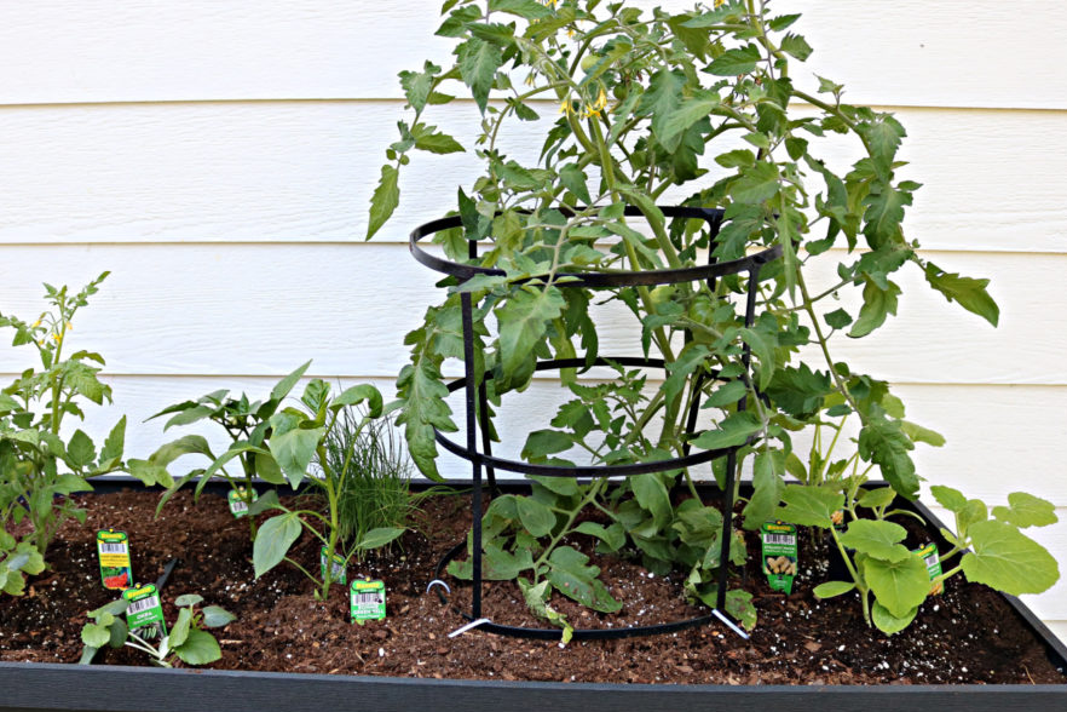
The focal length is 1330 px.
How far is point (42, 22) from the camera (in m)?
1.929
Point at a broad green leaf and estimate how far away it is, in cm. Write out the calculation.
Pixel: (1008, 560)
Edges: (967, 534), (1056, 581)
Apparent size = √((1056 - 967)² + (581 - 534)²) = 101 px
Real size ≈ 12.0 cm
Depth = focal length × real size / apparent size = 1330 × 12.0 / 101 = 158.0 cm
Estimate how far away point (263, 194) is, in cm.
198.7
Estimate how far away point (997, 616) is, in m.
1.678
